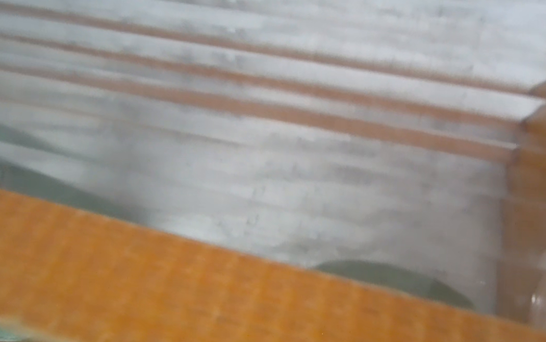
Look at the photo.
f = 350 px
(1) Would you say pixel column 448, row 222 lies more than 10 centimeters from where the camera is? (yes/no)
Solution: Yes.
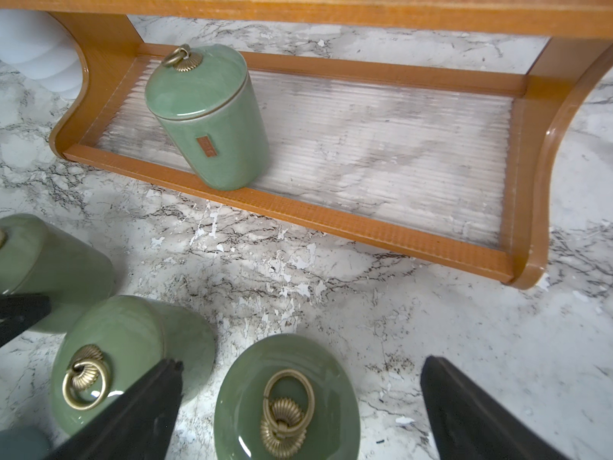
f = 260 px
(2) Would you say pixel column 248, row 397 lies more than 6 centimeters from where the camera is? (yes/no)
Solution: Yes.
